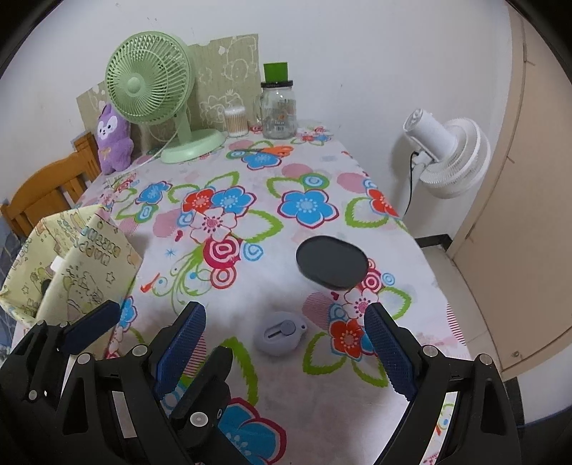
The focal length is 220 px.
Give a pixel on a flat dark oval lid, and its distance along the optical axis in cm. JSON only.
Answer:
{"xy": [331, 262], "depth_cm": 21.2}

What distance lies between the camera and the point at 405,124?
51.4 centimetres

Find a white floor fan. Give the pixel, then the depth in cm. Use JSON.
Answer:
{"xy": [447, 157], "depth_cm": 46.7}

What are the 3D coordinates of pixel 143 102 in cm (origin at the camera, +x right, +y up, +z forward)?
(-27.2, 27.4, 29.3)

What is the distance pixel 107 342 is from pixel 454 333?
0.364 meters

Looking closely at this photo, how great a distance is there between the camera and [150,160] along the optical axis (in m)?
0.477

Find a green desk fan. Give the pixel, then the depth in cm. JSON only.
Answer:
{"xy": [154, 89], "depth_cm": 27.7}

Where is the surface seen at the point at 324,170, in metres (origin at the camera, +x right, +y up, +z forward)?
(0.070, 0.131, 0.366)

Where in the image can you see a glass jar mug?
(279, 111)

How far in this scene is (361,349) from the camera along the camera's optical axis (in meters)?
0.166

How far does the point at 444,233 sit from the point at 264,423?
4.532 feet

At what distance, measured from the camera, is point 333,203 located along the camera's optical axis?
0.299 meters

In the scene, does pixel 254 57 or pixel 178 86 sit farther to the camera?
pixel 254 57

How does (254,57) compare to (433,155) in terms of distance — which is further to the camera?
(433,155)

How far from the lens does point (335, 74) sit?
471mm

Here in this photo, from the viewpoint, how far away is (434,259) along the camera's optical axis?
1101 millimetres

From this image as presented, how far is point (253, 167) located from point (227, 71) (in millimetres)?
339

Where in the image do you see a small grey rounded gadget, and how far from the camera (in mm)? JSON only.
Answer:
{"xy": [280, 335], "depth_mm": 172}

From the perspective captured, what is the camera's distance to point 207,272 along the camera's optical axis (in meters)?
0.230

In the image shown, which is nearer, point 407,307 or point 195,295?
point 407,307

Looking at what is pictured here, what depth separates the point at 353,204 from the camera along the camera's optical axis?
297 mm

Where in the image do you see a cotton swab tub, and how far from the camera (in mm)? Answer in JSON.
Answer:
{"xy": [236, 122], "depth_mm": 482}

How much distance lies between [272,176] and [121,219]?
0.917ft
